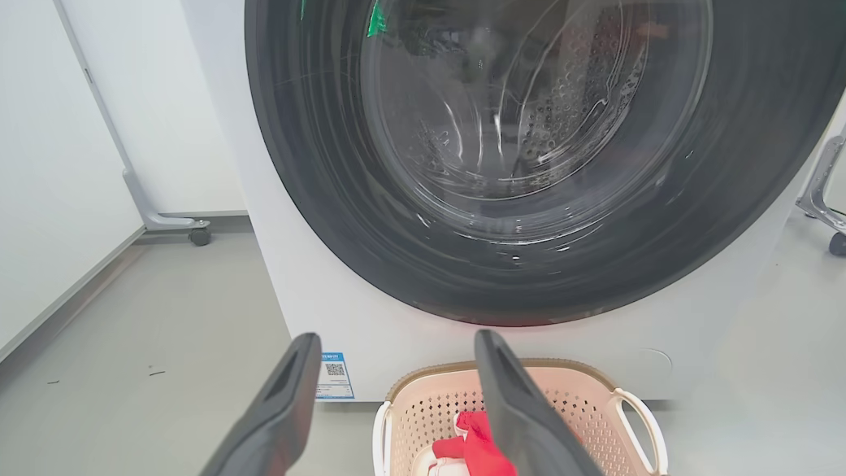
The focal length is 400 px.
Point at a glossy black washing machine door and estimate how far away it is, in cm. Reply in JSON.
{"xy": [327, 190], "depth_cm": 38.2}
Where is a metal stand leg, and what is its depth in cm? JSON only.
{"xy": [830, 215], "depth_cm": 89.7}
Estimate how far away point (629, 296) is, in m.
0.400
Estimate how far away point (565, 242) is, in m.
0.400
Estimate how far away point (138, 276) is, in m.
1.007
